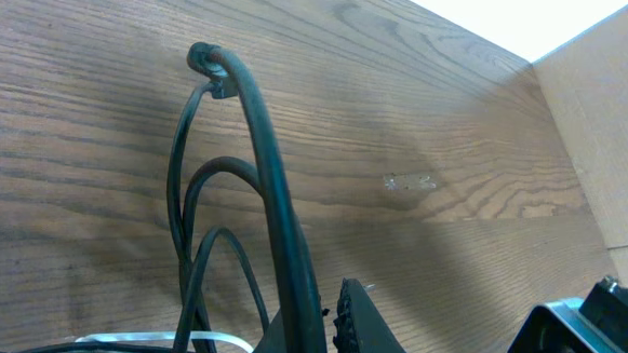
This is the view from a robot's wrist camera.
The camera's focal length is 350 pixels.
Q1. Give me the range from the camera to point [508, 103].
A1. 61.1cm.

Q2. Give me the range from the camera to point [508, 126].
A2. 57.5cm.

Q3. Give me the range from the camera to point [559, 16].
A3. 64.3cm.

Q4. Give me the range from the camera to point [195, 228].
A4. 23.9cm.

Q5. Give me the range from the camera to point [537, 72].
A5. 75.4cm.

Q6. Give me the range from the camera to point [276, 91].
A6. 32.2cm.

